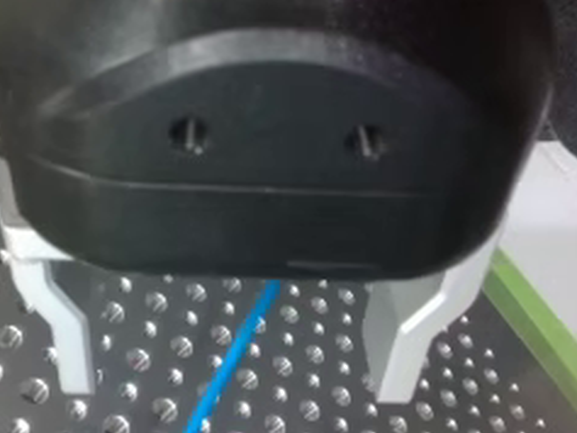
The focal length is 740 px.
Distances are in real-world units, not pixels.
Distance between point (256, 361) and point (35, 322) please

8.0 cm

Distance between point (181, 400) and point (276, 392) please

4.0 cm

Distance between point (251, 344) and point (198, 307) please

2.4 cm

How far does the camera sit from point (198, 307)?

26.0 cm

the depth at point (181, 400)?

23.5 cm

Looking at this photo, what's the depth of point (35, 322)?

22.3 cm

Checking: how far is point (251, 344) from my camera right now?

26.5 cm

